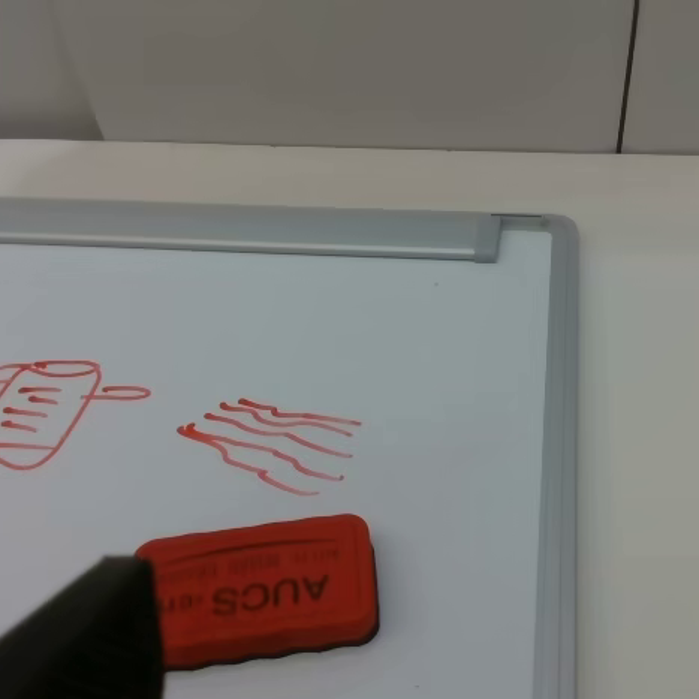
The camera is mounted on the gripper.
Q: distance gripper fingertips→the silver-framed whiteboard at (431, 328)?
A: 418 millimetres.
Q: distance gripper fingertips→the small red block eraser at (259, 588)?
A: 283 millimetres.
